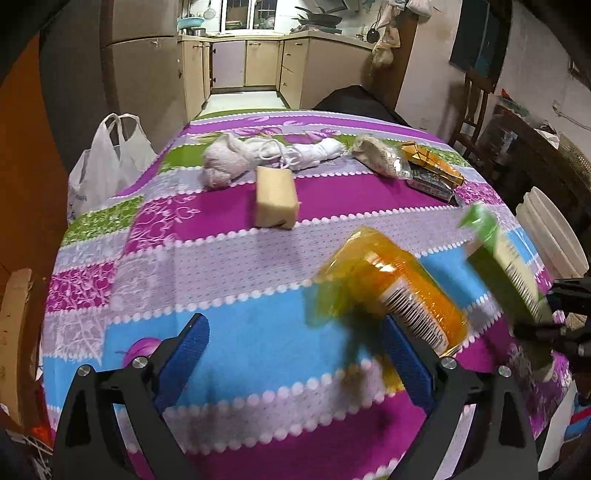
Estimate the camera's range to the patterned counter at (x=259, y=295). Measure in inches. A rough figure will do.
6
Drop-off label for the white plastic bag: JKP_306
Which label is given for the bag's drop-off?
The bag's drop-off label is JKP_306.
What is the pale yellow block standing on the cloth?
It looks like a bar of soap.
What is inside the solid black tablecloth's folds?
The tablecloth isn't solid black; it has purple, blue, green and white stripes.
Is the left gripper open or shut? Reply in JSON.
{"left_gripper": "open"}
